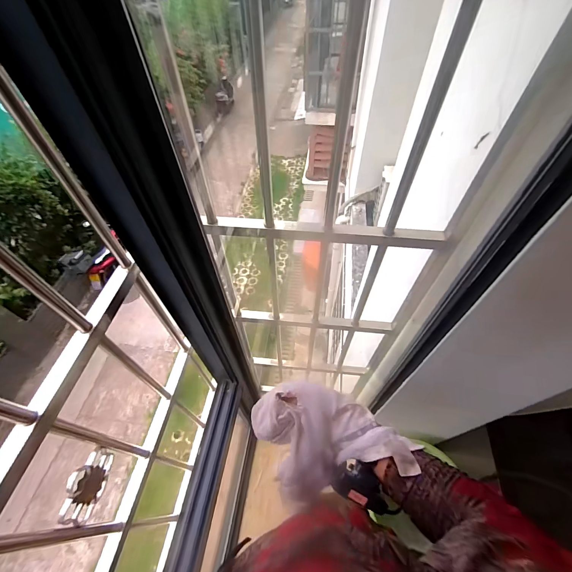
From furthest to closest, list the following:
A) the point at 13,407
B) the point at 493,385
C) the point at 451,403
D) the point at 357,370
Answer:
the point at 357,370 → the point at 451,403 → the point at 493,385 → the point at 13,407

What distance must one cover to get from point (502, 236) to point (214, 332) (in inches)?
20.94

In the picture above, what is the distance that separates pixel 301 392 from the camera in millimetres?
434

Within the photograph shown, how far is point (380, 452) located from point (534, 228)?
13.31 inches

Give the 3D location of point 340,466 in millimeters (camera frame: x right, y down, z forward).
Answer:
(80, 269, 426)

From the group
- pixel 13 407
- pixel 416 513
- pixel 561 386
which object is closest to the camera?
pixel 13 407

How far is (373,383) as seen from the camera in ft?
3.44

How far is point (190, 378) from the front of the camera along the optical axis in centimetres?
162.0

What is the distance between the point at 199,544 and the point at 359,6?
101.8 centimetres

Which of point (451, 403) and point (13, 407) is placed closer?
point (13, 407)

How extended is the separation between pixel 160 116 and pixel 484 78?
578mm

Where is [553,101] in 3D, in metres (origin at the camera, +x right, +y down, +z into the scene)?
(0.311, -0.214, 0.333)

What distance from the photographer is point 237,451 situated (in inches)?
48.91

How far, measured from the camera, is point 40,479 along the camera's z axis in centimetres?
36.5

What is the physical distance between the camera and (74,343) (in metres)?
0.41

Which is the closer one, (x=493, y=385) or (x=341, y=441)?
(x=341, y=441)

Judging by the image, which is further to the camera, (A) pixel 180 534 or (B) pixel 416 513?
(A) pixel 180 534

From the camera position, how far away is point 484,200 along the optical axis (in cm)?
45.0

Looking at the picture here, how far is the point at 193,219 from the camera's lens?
40.4 cm

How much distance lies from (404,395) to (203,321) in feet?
2.72

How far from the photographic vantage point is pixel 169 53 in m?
0.34

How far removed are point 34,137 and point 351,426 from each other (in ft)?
1.75

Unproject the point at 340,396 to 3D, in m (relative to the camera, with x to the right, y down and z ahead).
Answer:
(0.081, 0.166, 0.429)
